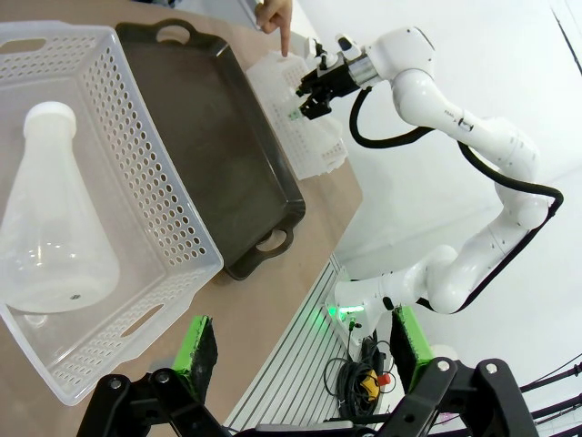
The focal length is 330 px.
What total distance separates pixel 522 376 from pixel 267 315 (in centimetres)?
204.9

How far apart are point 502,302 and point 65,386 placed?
194.9cm

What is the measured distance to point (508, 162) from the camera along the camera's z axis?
21.64 inches

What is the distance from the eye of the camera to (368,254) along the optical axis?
79.11 inches

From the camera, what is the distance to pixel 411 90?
21.15 inches

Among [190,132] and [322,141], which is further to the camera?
[322,141]

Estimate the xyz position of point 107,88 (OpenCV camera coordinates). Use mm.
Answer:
(-190, -140, 287)

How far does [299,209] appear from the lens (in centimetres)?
62.0

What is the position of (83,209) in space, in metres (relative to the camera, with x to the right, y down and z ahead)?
(-0.150, -0.010, 0.206)

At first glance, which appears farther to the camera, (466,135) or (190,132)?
(466,135)

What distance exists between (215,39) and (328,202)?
464 mm

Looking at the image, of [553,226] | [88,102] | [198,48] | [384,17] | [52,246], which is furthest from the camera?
[553,226]

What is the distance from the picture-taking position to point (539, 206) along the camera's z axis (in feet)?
1.857

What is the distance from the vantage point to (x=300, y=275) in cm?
59.6

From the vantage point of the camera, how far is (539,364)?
4.920 ft

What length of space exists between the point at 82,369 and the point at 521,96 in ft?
5.791

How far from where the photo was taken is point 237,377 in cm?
38.7

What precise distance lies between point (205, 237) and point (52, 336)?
0.177 meters

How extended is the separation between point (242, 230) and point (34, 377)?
1.137 feet

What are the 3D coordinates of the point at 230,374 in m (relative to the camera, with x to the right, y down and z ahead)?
(-0.074, 0.189, 0.378)

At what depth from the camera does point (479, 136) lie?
532 millimetres

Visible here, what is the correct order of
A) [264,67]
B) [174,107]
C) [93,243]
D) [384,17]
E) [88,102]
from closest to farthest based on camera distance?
[93,243] < [88,102] < [174,107] < [264,67] < [384,17]

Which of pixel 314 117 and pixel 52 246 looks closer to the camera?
pixel 52 246
